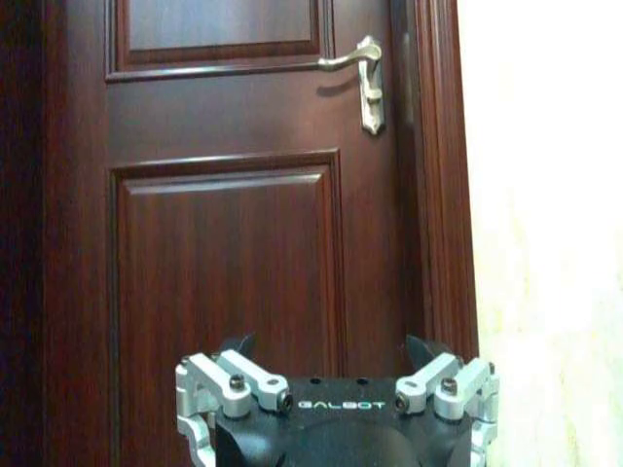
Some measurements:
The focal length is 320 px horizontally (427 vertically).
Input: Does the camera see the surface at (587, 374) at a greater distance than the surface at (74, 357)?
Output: No
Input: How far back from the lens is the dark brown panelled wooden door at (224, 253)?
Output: 23.5 inches
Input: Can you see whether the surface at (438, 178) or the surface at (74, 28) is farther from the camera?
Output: The surface at (74, 28)
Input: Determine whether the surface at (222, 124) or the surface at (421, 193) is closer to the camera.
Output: The surface at (421, 193)
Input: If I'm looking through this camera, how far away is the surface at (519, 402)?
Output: 19.6 inches
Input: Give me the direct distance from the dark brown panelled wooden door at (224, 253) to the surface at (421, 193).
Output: 14.2 inches
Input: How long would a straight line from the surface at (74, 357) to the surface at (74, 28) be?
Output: 18.5 inches
